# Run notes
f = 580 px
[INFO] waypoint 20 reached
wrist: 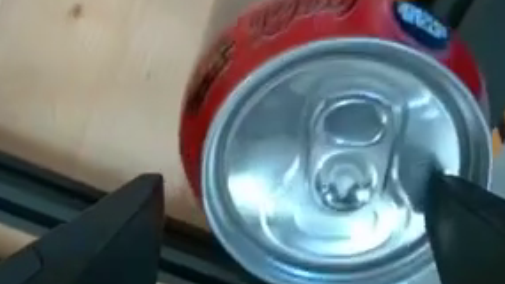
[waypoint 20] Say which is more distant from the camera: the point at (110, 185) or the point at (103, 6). the point at (110, 185)
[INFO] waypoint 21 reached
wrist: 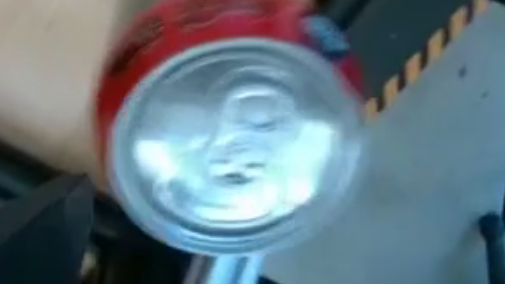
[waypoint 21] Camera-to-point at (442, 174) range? approx. 135.3 cm
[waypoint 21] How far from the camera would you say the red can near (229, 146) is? approx. 12.4 cm
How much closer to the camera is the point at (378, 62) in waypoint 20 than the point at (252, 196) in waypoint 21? 2.4 cm
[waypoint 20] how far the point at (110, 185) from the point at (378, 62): approx. 17.7 cm
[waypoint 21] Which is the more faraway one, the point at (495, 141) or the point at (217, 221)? the point at (495, 141)
